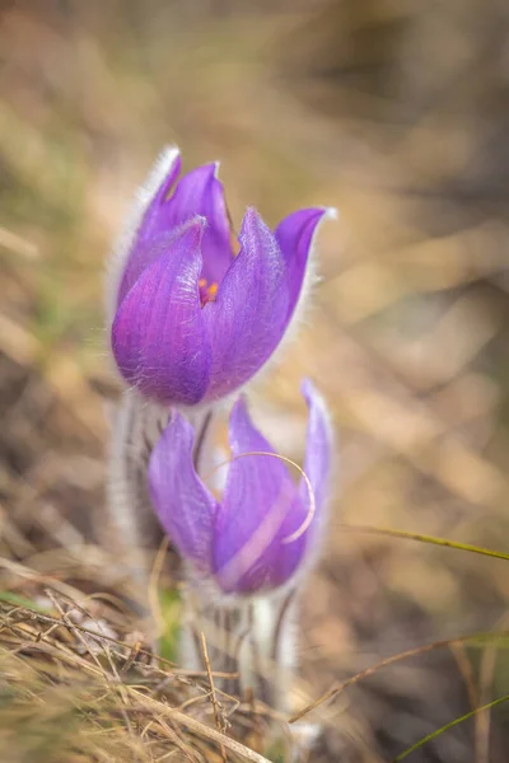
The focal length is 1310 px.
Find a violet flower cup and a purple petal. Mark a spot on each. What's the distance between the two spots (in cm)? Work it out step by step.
Violet flower cup: at (202, 289), depth ≈ 23.9 cm
Purple petal: at (247, 308), depth ≈ 22.4 cm
Gap across the image ≈ 0.9 cm
Depth gap = 23.9 - 22.4 = 1.5 cm
Total distance = √(gap across the image² + depth gap²) = √(0.9² + 1.5²) = 1.7 cm
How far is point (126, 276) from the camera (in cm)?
23.3
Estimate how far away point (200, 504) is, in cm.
23.2
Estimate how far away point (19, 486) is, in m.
0.292
